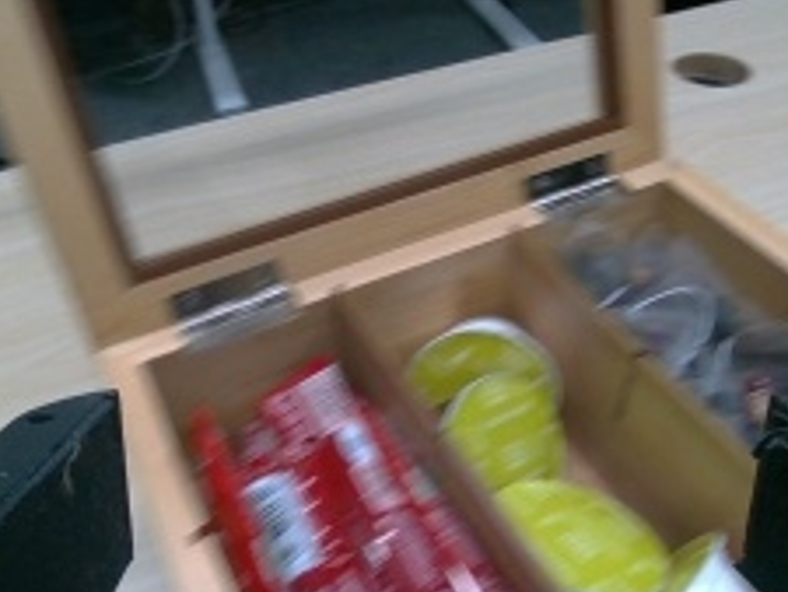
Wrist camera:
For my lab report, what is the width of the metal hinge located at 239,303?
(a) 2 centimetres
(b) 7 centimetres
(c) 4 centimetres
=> (a)
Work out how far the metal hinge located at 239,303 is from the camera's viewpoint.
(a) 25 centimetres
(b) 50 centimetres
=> (a)
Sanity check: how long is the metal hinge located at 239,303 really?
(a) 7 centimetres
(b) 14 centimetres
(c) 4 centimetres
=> (c)
